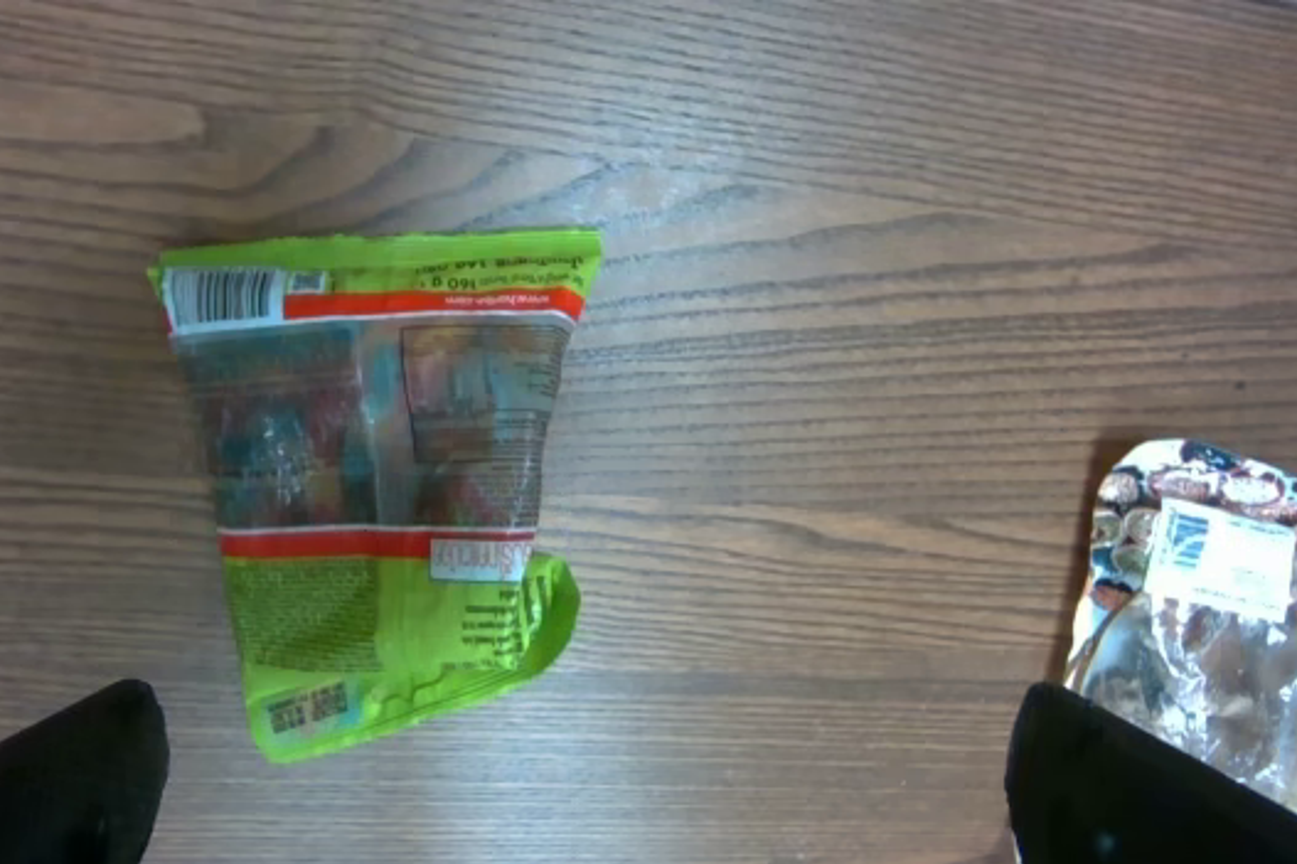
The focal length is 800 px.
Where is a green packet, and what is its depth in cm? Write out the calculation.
Pixel: (370, 345)
Endpoints: (370, 240), (472, 703)
Size in pixels = sqrt((472 - 370)**2 + (703 - 240)**2) = 474 px
True size ~ 15.4 cm
Distance from the camera = focal length * true size / size in pixels = 800 * 15.4 / 474 = 26.0 cm
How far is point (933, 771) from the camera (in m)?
0.36
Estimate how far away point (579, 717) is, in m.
0.33
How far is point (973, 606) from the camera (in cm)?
34.2
